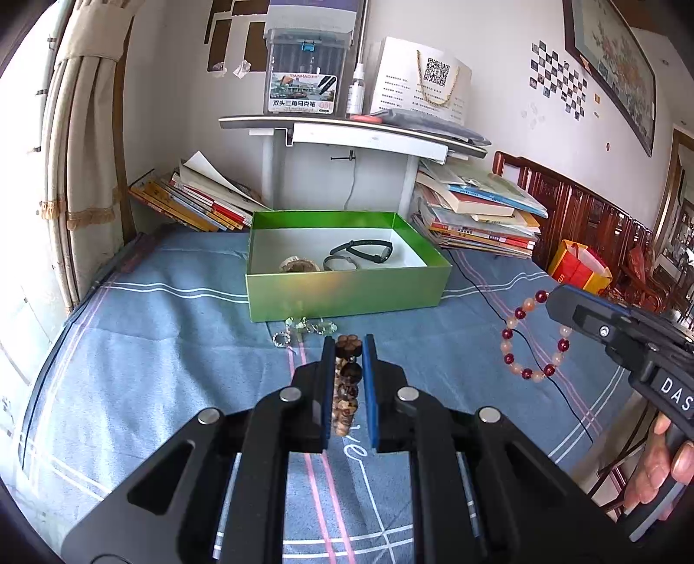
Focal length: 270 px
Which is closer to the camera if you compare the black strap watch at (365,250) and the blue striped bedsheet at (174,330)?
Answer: blue striped bedsheet
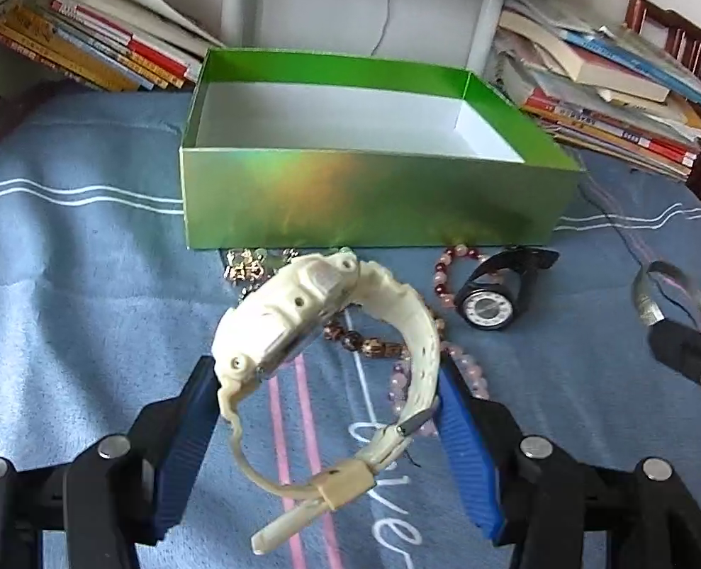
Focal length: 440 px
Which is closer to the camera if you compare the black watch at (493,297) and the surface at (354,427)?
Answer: surface at (354,427)
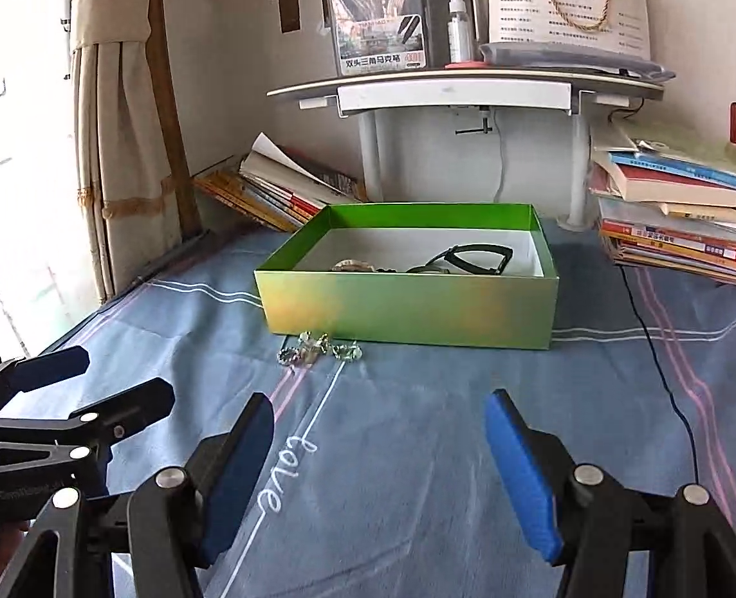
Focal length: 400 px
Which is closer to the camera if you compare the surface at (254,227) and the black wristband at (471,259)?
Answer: black wristband at (471,259)
